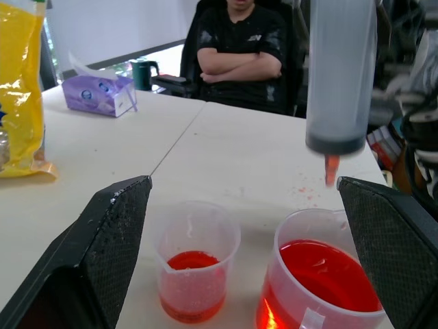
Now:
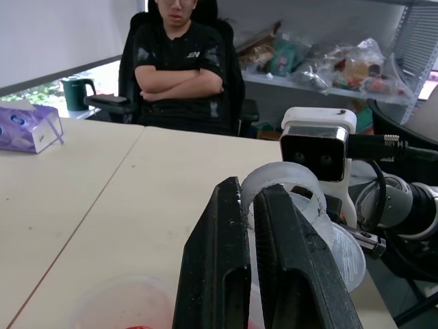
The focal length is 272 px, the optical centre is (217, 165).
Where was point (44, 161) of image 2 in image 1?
[122, 124]
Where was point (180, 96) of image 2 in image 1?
[238, 78]
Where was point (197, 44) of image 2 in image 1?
[259, 27]
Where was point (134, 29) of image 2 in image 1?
[200, 12]
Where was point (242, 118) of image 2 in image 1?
[298, 104]
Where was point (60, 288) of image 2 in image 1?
hidden
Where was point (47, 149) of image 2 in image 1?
[124, 115]
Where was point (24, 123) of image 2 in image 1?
[108, 91]
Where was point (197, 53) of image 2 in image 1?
[258, 37]
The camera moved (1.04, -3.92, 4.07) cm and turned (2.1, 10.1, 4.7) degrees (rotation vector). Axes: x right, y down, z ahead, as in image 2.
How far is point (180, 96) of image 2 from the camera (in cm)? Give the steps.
Same point in image 1: (238, 78)
Lens distortion: small
With the camera's turn undone = (238, 78) rotated by (-2.1, -10.1, -4.7) degrees = (183, 89)
Disparity in y = 89 - 96 = -7 px, too small to triangulate
Depth by eye: about 110.2 cm
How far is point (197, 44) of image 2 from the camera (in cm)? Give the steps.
Same point in image 1: (259, 27)
Lens distortion: small
With the camera's turn undone = (259, 27) rotated by (-2.1, -10.1, -4.7) degrees = (200, 39)
Disparity in y = 39 - 44 = -5 px, too small to triangulate
Depth by eye: about 110.7 cm
